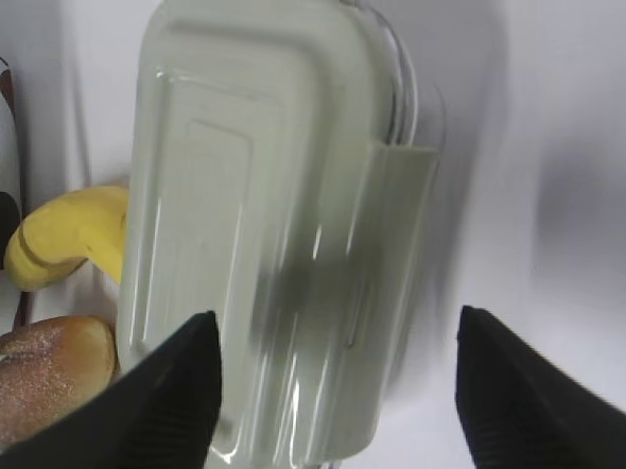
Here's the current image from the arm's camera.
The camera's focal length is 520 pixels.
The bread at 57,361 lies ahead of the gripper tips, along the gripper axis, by 13 centimeters.
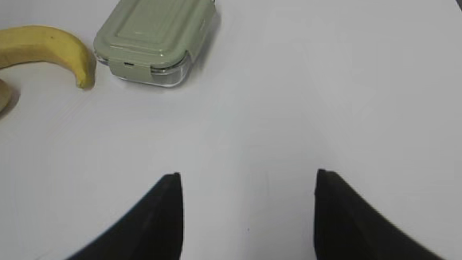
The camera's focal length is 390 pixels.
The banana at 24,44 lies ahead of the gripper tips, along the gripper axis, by 34 centimeters.
